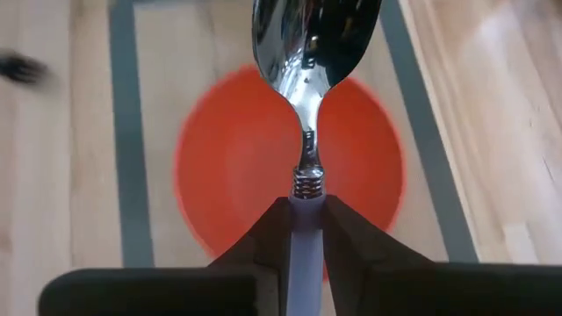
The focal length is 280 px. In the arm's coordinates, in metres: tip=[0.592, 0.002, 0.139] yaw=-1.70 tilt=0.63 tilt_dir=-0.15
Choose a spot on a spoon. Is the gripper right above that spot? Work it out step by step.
Spoon: at (311, 33)
Where the gripper would land: (306, 207)
Error right in the image ≈ 0.000 m
Error up in the image ≈ 0.059 m
Image right, in the arm's axes = (cos(yaw), sin(yaw)) = (cos(-1.70), sin(-1.70)) = (-0.129, -0.992)
Image up, in the arm's axes = (-sin(yaw), cos(yaw)) = (0.992, -0.129)
Move = error right × image right + error up × image up = 0.000 × (-0.129, -0.992) + 0.059 × (0.992, -0.129) = (0.059, -0.008) m
New position = tip + move = (0.592, 0.002) + (0.059, -0.008) = (0.651, -0.006) m
Distance to move = √(0.059² + (-0.008)²) = 0.060 m
Lined up (within 0.02 m)? 0.060 ≥ 0.02, so no
